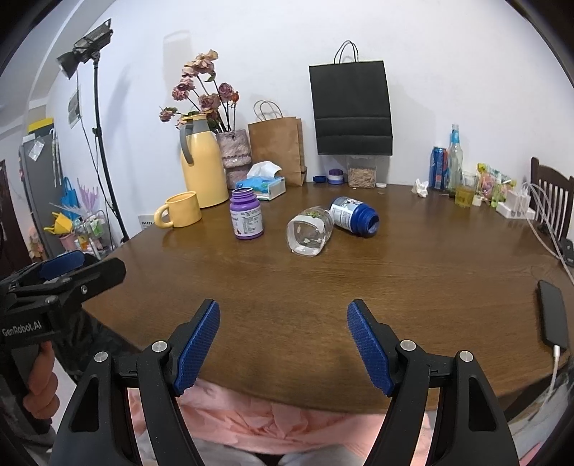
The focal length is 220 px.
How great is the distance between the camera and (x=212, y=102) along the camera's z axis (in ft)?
2.03

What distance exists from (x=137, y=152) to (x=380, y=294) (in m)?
1.42

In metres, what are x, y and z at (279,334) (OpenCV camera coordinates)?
(-0.005, 0.105, 0.240)

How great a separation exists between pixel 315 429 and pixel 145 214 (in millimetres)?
1494

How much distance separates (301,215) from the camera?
0.37m

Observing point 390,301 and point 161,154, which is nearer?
point 390,301

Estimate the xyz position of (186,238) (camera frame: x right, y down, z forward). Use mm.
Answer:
(-234, -12, 498)

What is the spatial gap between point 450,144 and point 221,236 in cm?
86.0

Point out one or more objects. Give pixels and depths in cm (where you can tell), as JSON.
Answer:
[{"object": "yellow mug", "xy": [179, 214], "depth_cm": 54.8}, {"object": "blue-and-white bottle", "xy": [354, 216], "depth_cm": 39.6}, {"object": "phone", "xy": [553, 319]}, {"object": "purple bottle", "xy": [246, 219], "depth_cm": 43.0}]

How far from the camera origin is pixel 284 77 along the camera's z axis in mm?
673

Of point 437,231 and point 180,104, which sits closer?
point 437,231

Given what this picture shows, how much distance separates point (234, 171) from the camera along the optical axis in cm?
82.1

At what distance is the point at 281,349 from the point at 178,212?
472mm

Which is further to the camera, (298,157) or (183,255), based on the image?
(298,157)

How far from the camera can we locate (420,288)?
0.27 m

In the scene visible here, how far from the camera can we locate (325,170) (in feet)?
2.71

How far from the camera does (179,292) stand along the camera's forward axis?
1.052 feet

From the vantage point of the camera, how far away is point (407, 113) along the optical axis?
2.007 feet
